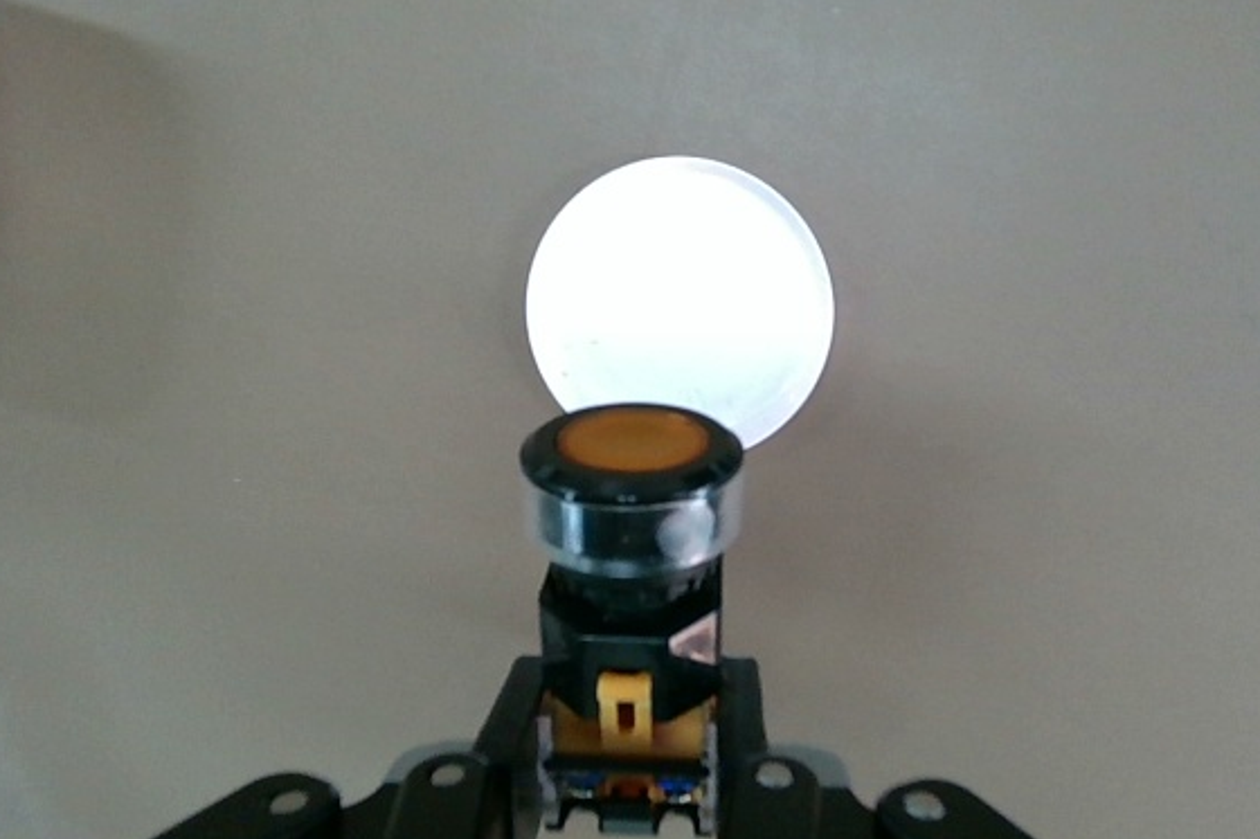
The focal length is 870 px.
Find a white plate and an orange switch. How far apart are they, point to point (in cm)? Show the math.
White plate: at (680, 298), depth ≈ 53.5 cm
Orange switch: at (631, 529), depth ≈ 13.0 cm
Difference in the image plane ≈ 8.0 cm
Depth difference = 53.5 - 13.0 = 40.5 cm
Distance = √(difference in the image plane² + depth difference²) = √(8.0² + 40.5²) = 41.3 cm
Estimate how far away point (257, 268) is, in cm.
55.5
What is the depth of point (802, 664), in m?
0.58
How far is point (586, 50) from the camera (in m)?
0.51
